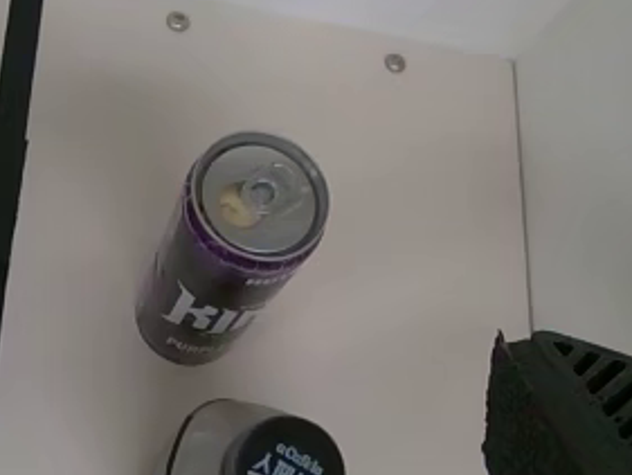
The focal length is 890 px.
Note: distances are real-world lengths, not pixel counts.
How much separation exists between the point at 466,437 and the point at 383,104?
0.210m

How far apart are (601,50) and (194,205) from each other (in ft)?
0.959

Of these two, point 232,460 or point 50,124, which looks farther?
point 50,124

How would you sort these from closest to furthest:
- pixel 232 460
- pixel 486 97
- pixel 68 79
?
1. pixel 232 460
2. pixel 68 79
3. pixel 486 97

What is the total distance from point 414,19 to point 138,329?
26.7 cm

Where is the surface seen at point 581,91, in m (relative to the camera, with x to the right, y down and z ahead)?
(0.153, -0.084, 0.531)

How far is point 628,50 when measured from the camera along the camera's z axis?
497mm

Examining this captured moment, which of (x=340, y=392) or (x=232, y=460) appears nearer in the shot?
(x=232, y=460)

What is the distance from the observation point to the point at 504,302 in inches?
21.15

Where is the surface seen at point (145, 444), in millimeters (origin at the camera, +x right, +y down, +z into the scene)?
(-87, 105, 437)

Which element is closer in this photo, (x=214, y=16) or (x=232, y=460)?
(x=232, y=460)

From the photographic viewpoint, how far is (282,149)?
0.349 meters

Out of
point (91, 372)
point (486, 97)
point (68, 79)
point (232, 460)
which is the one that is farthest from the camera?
point (486, 97)

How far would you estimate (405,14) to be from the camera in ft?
1.868

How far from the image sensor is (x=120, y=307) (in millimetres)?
461

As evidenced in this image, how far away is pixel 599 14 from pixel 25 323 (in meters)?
0.363

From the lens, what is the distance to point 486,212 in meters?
0.558

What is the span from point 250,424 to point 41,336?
0.177 m

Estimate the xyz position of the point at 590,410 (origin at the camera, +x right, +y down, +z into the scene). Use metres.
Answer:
(0.028, 0.018, 0.092)

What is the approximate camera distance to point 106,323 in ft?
1.493

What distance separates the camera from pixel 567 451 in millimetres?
86

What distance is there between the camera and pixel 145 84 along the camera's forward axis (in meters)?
0.517

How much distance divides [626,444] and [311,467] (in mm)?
214
